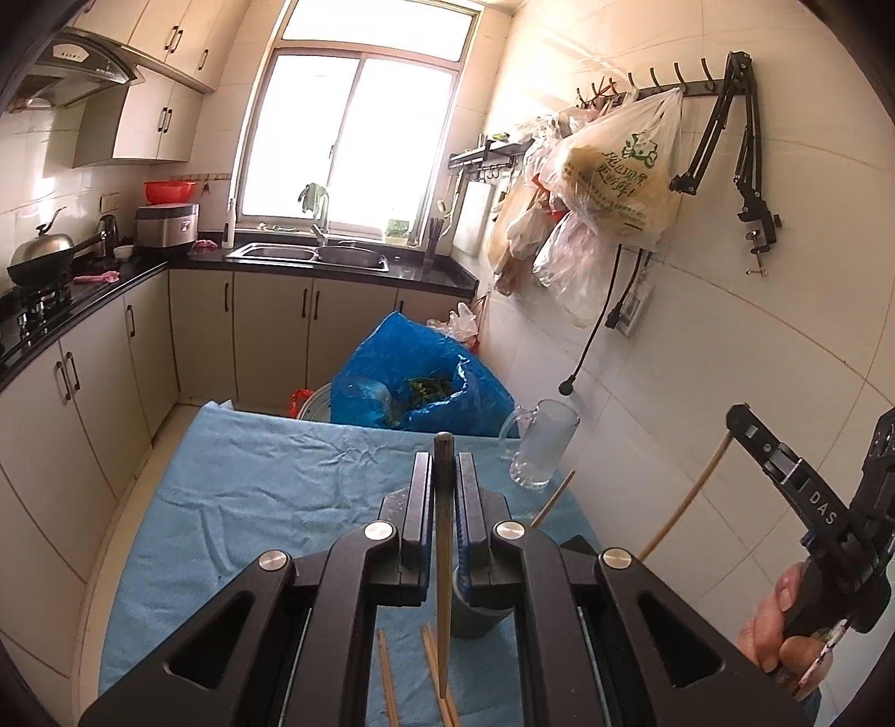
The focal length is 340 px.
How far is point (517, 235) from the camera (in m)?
0.925
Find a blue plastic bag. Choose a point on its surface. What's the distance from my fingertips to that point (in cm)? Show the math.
Where the fingertips would meet: pixel (444, 463), depth ≈ 13.1 cm
Blue plastic bag: pixel (371, 392), depth ≈ 83.3 cm
Forward = object depth − fingertip depth = 83.3 − 13.1 = 70.2 cm
Right of the fingertips ≈ -18.1 cm
Down from the fingertips ≈ 1.0 cm
Straight-line distance = √(forward² + right² + down²) = √(70.2² + (-18.1)² + 1.0²) = 72.5 cm
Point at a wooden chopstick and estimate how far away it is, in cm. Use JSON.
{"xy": [384, 647], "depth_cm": 28.8}
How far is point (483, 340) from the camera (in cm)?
137.5
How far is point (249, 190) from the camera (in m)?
1.583
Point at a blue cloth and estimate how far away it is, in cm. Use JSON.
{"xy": [246, 485], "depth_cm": 43.1}
